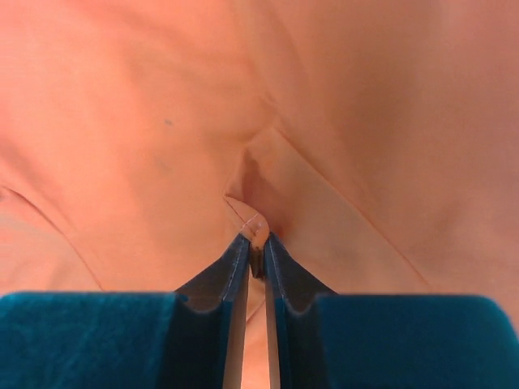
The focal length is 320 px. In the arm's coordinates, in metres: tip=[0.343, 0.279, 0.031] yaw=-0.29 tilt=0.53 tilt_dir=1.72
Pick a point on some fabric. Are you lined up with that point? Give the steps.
Fabric: pixel (349, 127)
Going straight down, the gripper lands at: (256, 239)
Error right in the picture ≈ 0.037 m
Error up in the picture ≈ 0.052 m
Picture right, in the arm's axes = (cos(yaw), sin(yaw)) = (cos(-0.29), sin(-0.29)) = (0.958, -0.286)
Picture up, in the arm's axes = (-sin(yaw), cos(yaw)) = (0.286, 0.958)
Move = error right * picture right + error up * picture up = 0.037 * (0.958, -0.286) + 0.052 * (0.286, 0.958) = (0.050, 0.039) m
Target = tip + move = (0.343, 0.279) + (0.050, 0.039) = (0.393, 0.318) m
Length of the move = sqrt(0.050^2 + 0.039^2) = 0.063 m
Lined up (within 0.02 m)? 0.063 >= 0.02, so no
